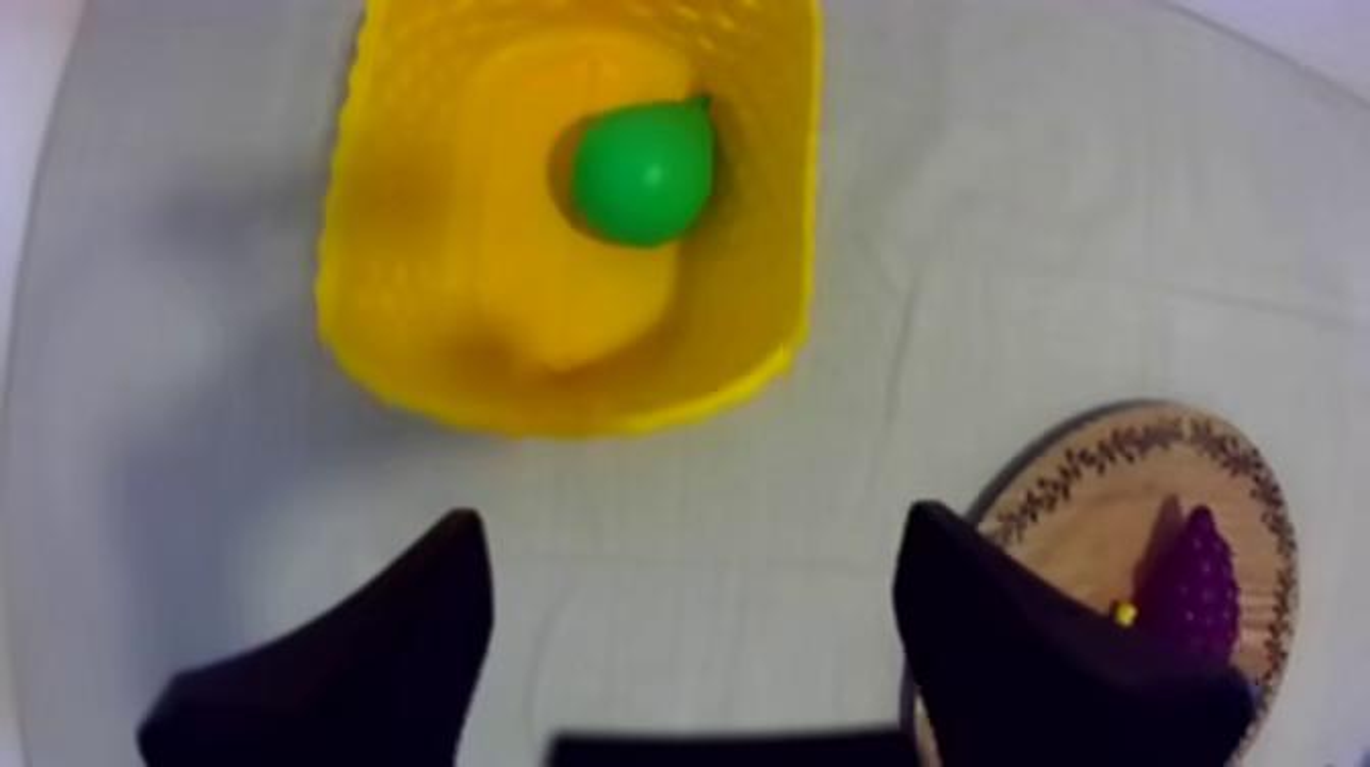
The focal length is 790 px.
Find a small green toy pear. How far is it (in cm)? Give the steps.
Pixel: (643, 172)
Edge pixels: (571, 183), (712, 167)
Span in pixels = √((712 - 571)² + (183 - 167)²) = 142 px
Actual span ≈ 6.7 cm
Distance from the camera = focal length × actual span / span in pixels = 790 × 6.7 / 142 = 37.3 cm
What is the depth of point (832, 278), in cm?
42.6
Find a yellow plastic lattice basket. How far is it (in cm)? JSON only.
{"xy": [408, 347], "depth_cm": 31.1}
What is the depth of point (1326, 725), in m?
0.431
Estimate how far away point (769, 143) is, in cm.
34.0
